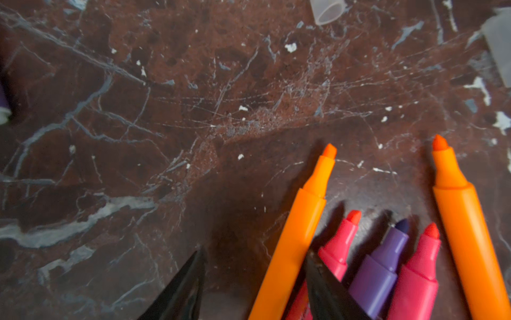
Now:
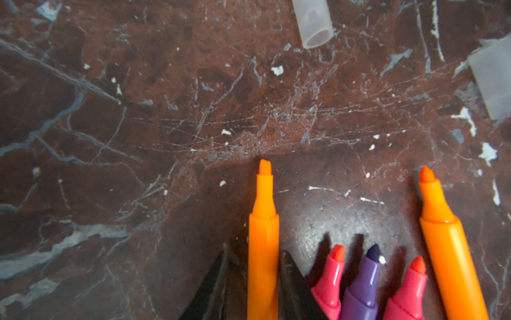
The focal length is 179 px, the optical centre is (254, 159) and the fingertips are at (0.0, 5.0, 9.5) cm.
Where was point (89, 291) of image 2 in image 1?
[121, 257]
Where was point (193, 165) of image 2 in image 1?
[212, 140]
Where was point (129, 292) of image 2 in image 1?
[157, 258]
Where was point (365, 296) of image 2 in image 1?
[387, 262]
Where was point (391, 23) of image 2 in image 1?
out of view
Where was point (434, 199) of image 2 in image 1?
[447, 166]
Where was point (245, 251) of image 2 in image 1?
[263, 221]
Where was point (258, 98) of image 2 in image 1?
[273, 75]
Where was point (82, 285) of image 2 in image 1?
[115, 252]
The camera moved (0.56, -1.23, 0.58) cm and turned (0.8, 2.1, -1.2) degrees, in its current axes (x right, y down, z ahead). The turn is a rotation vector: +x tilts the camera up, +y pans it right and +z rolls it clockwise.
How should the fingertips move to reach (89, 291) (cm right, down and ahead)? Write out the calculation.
Same point in image 1: (121, 257)
Lens distortion: small
With the camera's turn undone = (121, 257) rotated by (-0.8, -2.1, 1.2) degrees = (107, 260)
Disparity in y = 260 - 291 = -31 px
Pixels from centre = 260 - 159 = 101 px
Depth = (focal length * move down - pixels from centre * move ahead) / disparity = (179 * (-1.23) - 101 * 0.58) / (-31) = (-220.17 - 58.58) / (-31) = -278.75 / (-31) = 9.0 cm
Right of the camera: about -8.3 cm
Down from the camera: about 6.3 cm
Offset = (right, down, depth) - fingertips = (-8.3, 6.3, 9.0) - (0.0, 5.0, 9.5) = (-8.3, 1.3, -0.5) cm
If I closed now, would that point be between the fingertips? no
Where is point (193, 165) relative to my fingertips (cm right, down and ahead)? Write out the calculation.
Same point in image 1: (212, 140)
Lens distortion: small, but non-square pixels can throw off triangulation
Depth: about 9.7 cm
Right of the camera = (x - centre x) * depth / focal length = (193 - 254) * 9.7 / 179 = -3.3 cm
Down from the camera = (y - centre y) * depth / focal length = (165 - 159) * 9.7 / 179 = 0.3 cm
Offset = (right, down, depth) - fingertips = (-3.3, 0.3, 9.7) - (0.0, 5.0, 9.5) = (-3.3, -4.7, 0.2) cm
If I closed now, would that point be between the fingertips? no
